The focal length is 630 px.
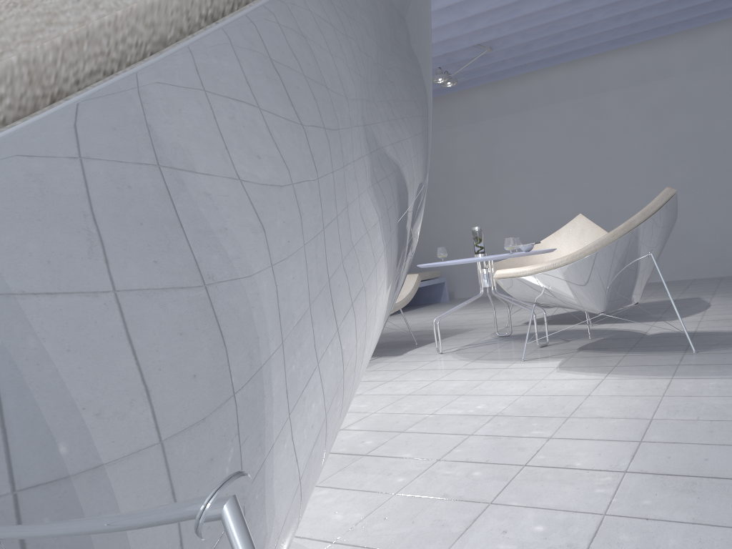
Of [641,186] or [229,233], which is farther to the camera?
[641,186]

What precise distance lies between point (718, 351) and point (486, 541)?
206 centimetres

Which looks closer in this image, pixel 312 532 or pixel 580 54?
pixel 312 532

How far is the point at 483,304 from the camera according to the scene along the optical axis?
21.9 feet

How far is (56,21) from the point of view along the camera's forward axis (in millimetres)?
173

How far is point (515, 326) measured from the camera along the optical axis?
4574 mm

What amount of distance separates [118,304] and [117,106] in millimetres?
67

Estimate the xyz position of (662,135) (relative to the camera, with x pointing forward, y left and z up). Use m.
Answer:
(6.72, -3.14, 1.47)

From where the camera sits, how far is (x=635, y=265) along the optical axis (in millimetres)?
2933

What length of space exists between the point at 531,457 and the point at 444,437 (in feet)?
1.16

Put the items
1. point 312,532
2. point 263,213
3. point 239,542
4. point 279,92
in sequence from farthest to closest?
point 312,532 → point 239,542 → point 263,213 → point 279,92

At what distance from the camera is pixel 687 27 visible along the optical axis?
20.1 feet

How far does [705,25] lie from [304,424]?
746 cm

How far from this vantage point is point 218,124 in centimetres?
21

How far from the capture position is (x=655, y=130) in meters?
6.75

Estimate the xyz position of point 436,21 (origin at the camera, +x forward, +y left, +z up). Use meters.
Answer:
(5.23, -0.58, 2.09)

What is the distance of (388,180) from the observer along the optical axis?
34 centimetres

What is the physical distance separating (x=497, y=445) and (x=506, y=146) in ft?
20.4

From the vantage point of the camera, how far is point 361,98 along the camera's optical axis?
28 centimetres

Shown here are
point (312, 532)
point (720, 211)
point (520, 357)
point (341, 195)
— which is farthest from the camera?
point (720, 211)

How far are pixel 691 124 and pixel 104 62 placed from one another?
7.42 m

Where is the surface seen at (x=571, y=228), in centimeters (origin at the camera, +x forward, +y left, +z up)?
(478, -155, 35)

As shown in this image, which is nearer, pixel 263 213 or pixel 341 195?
pixel 263 213
